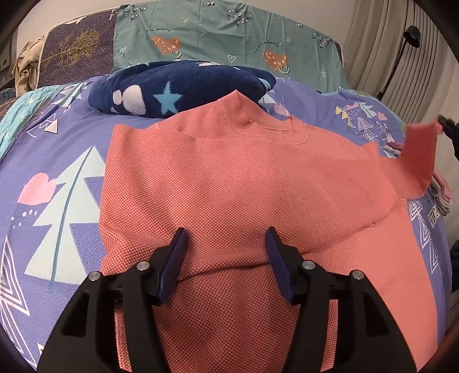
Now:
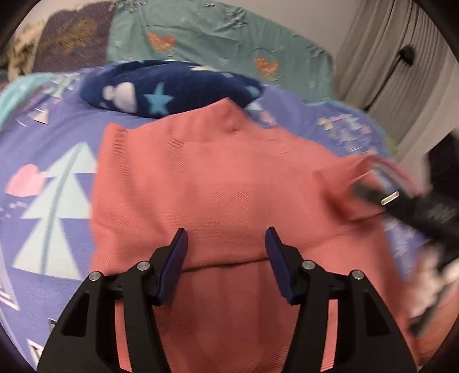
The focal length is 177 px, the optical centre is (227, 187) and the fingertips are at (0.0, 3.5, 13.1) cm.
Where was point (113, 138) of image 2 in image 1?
[121, 139]
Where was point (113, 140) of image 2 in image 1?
[121, 141]
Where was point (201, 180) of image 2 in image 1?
[214, 177]
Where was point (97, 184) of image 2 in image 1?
[105, 188]
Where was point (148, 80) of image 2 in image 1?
[155, 80]
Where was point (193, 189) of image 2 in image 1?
[206, 187]
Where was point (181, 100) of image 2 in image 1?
[190, 98]
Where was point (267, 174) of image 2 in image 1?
[284, 166]
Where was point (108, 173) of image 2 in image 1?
[116, 176]
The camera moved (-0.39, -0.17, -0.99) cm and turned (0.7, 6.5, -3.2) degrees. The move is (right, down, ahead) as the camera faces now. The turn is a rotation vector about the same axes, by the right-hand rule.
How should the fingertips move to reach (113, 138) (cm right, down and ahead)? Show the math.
Match in image 1: (121, 139)
Lens distortion: too large to triangulate
Depth by eye ≈ 14.1 cm
Right of the camera ≈ -11.0 cm
Down from the camera ≈ -4.7 cm
From the fingertips = (right, down, depth) - fingertips = (-11.0, -4.7, 14.1) - (0.0, 3.5, 13.1) = (-11.0, -8.2, 1.0) cm
If I closed now, would that point be between the fingertips? no
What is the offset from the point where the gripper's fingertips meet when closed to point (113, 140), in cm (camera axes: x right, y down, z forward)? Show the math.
Match in image 1: (121, 141)
Lens distortion: too large to triangulate
Depth by eye ≈ 14.0 cm
Right of the camera ≈ -10.9 cm
Down from the camera ≈ -4.4 cm
From the fingertips = (right, down, depth) - fingertips = (-10.9, -4.4, 14.0) - (0.0, 3.5, 13.1) = (-10.9, -7.9, 0.9) cm
If I closed now, would that point be between the fingertips? no
